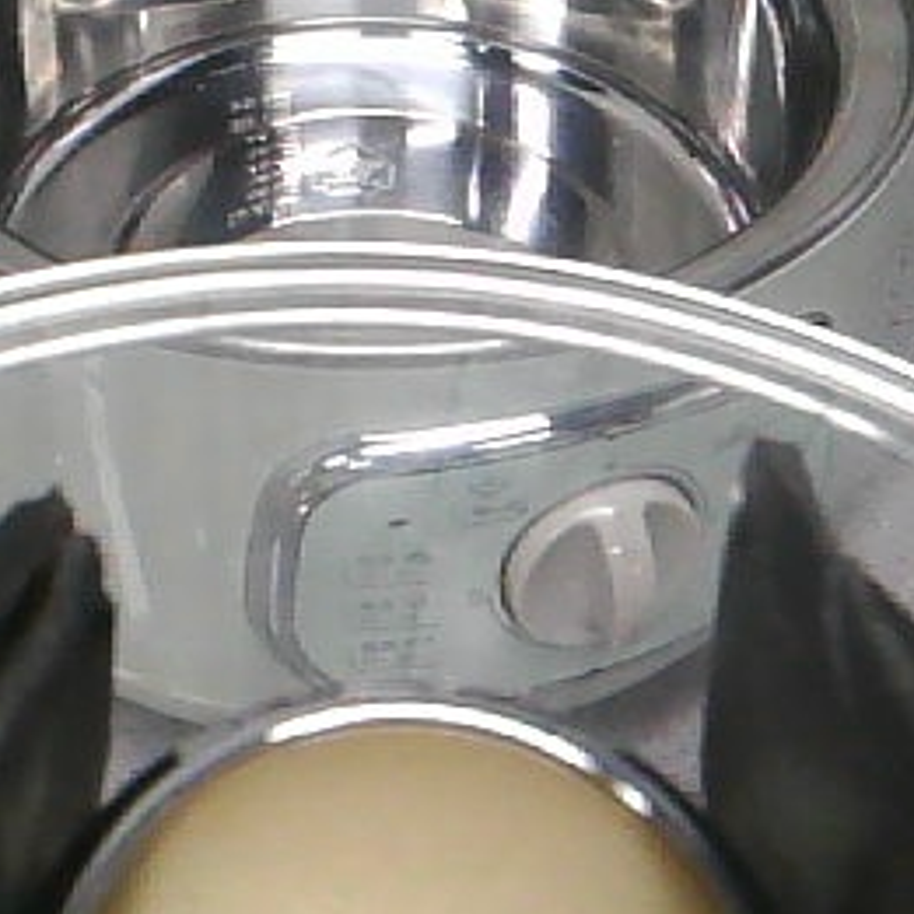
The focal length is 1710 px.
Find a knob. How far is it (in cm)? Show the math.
Pixel: (590, 576)
Opposite edges: (508, 615), (699, 520)
Size in pixels = sqrt((699 - 508)**2 + (615 - 520)**2) = 213 px
Physical size ~ 3.9 cm
Distance = focal length * physical size / size in pixels = 1710 * 3.9 / 213 = 31.3 cm
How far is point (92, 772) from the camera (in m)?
0.11
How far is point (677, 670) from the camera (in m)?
0.38
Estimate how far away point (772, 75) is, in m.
0.40
